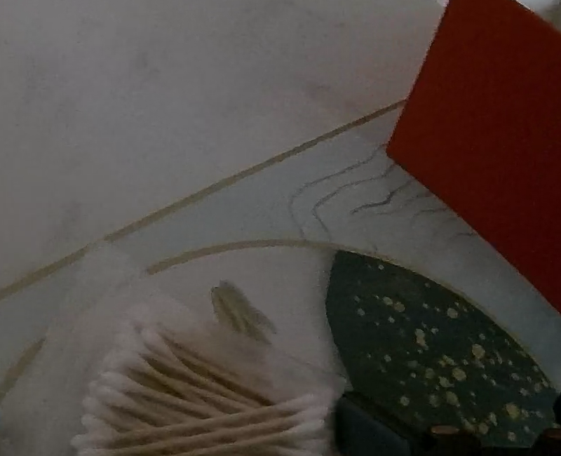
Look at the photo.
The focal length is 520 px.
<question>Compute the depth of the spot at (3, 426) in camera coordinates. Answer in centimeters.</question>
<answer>13.6 centimeters</answer>
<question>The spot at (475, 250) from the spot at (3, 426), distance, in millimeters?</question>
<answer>218 millimeters</answer>
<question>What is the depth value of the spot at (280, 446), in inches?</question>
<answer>5.6 inches</answer>
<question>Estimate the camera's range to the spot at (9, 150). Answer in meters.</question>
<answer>0.211 meters</answer>
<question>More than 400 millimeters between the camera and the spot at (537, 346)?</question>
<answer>No</answer>
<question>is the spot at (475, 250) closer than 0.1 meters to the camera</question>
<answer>No</answer>
